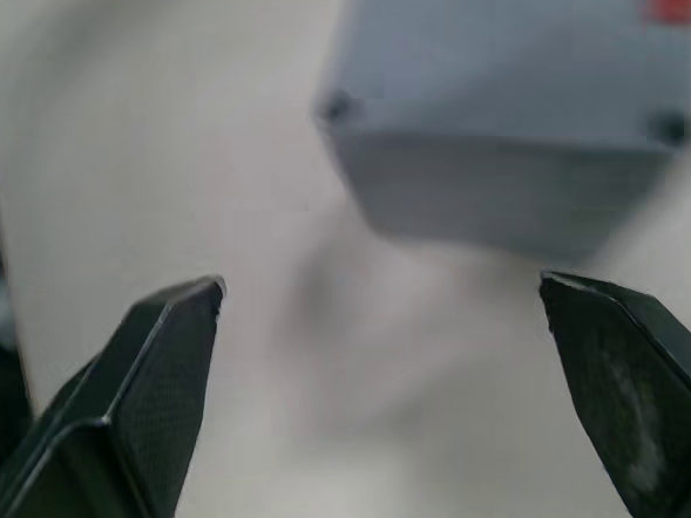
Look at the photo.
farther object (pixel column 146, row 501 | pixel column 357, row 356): Pixel column 357, row 356
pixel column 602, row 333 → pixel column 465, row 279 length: 0.062 meters
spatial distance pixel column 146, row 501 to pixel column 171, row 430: 0.010 meters
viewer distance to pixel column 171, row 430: 0.071 meters
